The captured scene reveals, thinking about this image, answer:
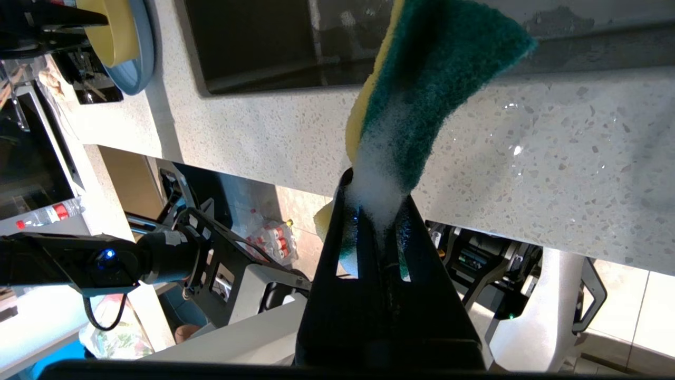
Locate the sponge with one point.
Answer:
(421, 89)

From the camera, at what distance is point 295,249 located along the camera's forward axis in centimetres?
203.3

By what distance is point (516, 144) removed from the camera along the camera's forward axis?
0.21 metres

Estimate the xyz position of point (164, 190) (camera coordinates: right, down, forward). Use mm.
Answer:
(-1348, 12, 2605)

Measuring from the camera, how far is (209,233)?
604 millimetres

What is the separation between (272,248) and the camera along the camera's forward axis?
2083 millimetres

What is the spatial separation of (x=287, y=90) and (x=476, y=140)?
18.8 cm

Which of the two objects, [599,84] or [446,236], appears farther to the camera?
[446,236]

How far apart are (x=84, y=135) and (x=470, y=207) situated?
41.19 inches

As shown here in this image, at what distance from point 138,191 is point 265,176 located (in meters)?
2.77

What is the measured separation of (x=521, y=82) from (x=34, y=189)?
5.004 ft

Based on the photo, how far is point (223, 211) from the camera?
238.3 cm

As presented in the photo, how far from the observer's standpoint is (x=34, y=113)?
106.1 centimetres

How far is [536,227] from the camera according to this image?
8.49 inches

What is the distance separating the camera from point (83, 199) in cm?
128.1

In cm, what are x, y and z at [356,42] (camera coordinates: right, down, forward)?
(2.3, -20.9, 48.6)

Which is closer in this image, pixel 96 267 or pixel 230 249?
pixel 96 267

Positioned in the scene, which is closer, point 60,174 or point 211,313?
point 211,313
